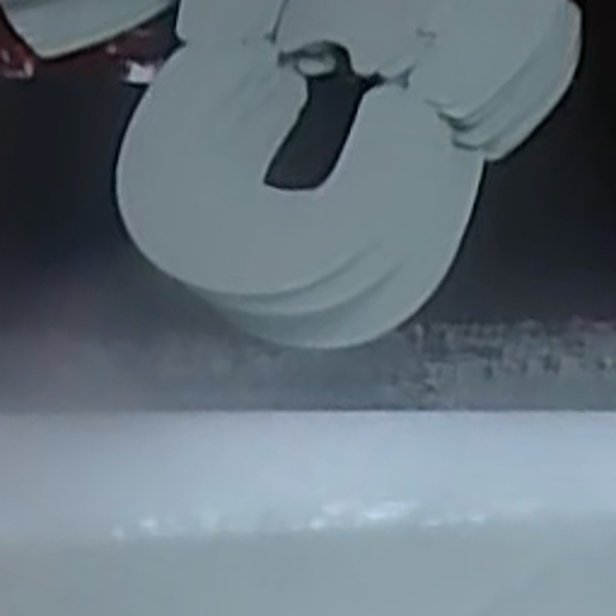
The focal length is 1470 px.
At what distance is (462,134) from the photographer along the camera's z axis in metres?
0.486

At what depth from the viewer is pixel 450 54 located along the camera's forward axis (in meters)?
0.489

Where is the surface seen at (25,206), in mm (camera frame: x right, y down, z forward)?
(-94, -34, 488)

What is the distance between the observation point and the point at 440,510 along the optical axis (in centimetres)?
37.8

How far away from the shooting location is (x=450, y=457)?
0.389 m

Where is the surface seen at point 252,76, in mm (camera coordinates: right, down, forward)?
(-19, -79, 494)

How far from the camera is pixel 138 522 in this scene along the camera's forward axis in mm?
373

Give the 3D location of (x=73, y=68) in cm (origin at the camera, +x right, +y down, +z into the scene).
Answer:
(-8.5, -8.7, 52.7)

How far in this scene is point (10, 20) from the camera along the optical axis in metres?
0.531

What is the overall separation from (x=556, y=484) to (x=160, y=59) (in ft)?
0.729

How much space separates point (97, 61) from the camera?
52.8cm

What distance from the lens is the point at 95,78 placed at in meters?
0.525

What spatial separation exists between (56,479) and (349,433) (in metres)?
0.078

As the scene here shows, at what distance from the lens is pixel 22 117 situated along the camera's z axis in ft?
1.683

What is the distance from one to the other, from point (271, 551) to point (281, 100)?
0.185 m
